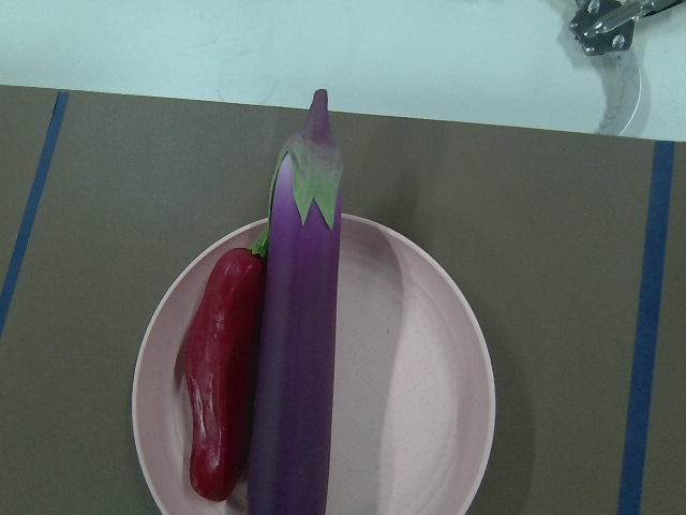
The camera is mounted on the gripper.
* **lens-to-point (15, 116) distance:** 38 cm
* **closer: point (674, 108) or point (258, 468):** Point (258, 468)
* **point (142, 129) z-depth:** 35 cm
* **point (50, 115) observed depth:** 37 cm
* **point (45, 361) camera depth:** 33 cm
* **true distance point (674, 108) to point (142, 129):** 40 cm
